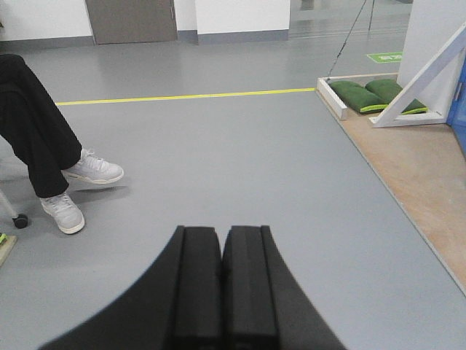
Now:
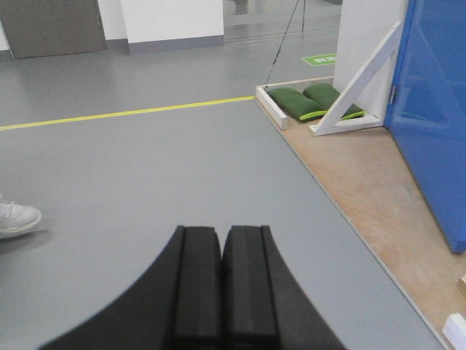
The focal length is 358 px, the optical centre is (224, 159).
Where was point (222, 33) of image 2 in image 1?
[287, 27]
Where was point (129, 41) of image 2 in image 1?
[199, 33]
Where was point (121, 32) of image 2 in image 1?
[192, 24]
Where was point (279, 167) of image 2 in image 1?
[336, 153]
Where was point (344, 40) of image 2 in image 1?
[412, 36]
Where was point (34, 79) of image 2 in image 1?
[113, 63]
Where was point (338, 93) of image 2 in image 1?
[400, 88]
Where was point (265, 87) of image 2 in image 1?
[327, 79]
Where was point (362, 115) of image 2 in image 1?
[425, 111]
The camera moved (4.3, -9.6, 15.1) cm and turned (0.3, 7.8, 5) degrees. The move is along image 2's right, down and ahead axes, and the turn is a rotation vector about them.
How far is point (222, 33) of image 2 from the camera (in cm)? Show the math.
Match in image 1: (287, 27)
Lens distortion: small
Corrected for the turn = (287, 27) rotated by (-0.3, -7.8, -5) degrees = (226, 28)
Shift in y = 28 - 33 = -5 px, too small to triangulate
Depth: about 357.0 cm
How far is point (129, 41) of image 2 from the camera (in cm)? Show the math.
Match in image 1: (199, 33)
Lens distortion: small
Corrected for the turn = (199, 33) rotated by (-0.3, -7.8, -5) degrees = (138, 37)
Shift in x = 138 - 129 = 9 px, too small to triangulate
Depth: about 346.1 cm
